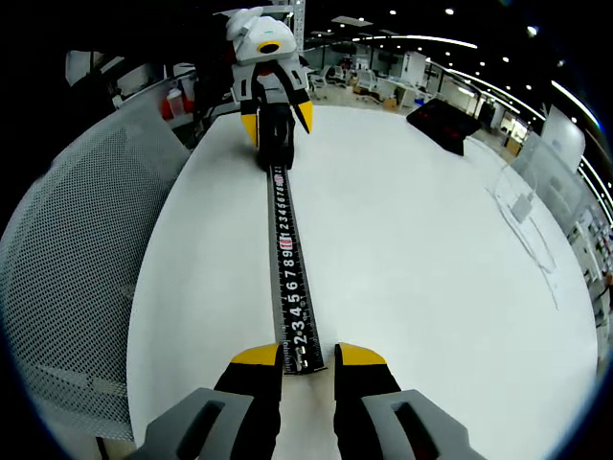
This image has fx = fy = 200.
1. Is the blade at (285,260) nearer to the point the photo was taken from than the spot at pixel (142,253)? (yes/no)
yes
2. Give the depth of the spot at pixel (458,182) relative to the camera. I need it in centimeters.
25.6cm
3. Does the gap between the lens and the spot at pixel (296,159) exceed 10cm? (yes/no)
yes
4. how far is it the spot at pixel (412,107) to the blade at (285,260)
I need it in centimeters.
443.8cm
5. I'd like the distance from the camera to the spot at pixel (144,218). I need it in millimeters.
212mm
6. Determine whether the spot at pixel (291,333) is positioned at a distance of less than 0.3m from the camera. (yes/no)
yes
